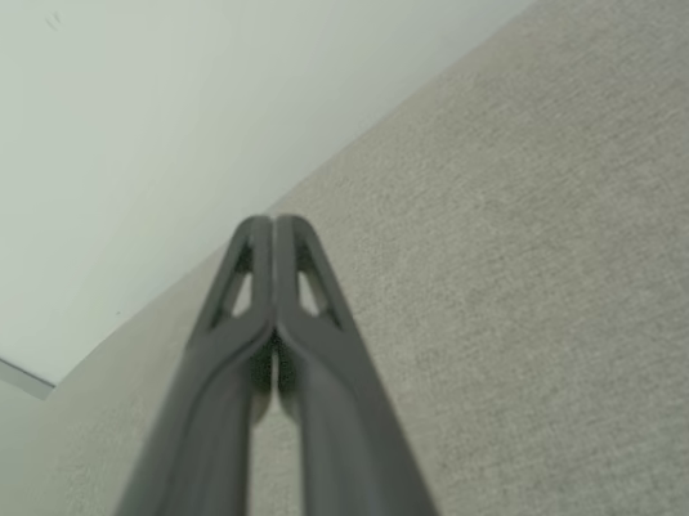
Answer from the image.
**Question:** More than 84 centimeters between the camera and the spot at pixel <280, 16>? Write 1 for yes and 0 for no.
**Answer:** 0

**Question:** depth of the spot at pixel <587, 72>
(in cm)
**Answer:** About 32.5 centimeters.

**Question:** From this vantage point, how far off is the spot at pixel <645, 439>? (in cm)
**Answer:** About 21.0 centimeters.

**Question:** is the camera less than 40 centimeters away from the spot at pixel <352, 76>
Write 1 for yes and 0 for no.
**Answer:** 0

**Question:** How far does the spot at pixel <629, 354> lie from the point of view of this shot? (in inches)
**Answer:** About 8.9 inches.

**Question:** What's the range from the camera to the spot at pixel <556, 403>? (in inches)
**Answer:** About 9.3 inches.

